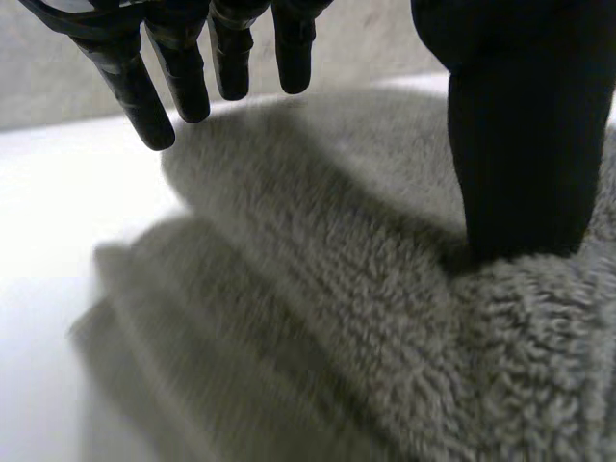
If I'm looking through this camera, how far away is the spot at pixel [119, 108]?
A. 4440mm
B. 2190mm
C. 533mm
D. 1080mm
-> C
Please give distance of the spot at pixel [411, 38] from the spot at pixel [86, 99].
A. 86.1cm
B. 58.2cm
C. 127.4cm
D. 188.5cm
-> B
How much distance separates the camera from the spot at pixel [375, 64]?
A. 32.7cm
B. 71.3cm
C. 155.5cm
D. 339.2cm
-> B
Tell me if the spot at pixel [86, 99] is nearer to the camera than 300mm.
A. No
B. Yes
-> A
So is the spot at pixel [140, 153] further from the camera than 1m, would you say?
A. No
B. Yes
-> A
